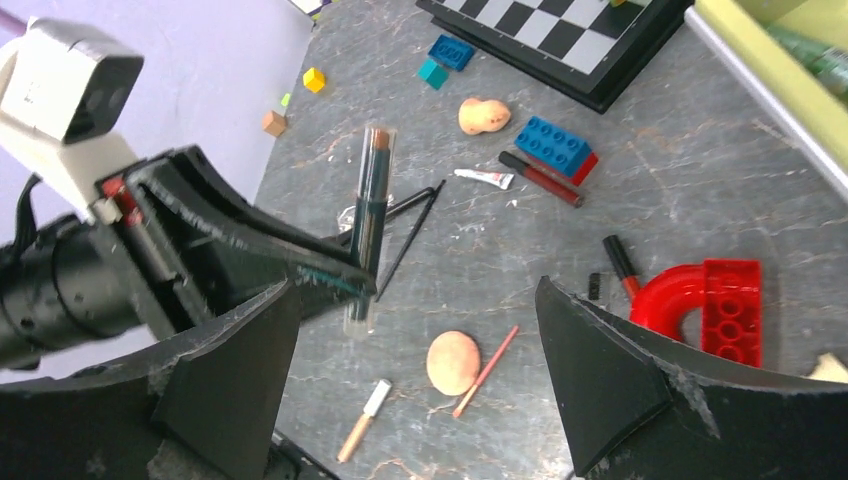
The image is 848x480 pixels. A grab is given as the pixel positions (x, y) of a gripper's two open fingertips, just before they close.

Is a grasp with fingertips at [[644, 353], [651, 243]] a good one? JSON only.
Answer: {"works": true}

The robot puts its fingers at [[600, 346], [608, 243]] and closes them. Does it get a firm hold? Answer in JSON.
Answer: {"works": false, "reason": "finger_hits_object"}

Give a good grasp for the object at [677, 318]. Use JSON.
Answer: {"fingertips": [[657, 340], [687, 252]]}

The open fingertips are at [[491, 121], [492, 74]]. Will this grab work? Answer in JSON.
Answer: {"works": false, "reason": "finger_hits_object"}

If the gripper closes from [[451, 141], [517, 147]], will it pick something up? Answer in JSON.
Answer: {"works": false, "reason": "slips"}

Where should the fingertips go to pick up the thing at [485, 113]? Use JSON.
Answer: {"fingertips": [[457, 128], [528, 116]]}

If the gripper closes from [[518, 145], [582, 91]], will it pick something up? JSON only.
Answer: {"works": false, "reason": "slips"}

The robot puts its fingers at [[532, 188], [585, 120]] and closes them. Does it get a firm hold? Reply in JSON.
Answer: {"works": true}

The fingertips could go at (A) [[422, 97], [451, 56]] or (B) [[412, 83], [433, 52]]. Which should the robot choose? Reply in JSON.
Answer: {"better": "A", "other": "misses"}

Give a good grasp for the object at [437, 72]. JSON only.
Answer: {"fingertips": [[425, 92], [447, 61]]}

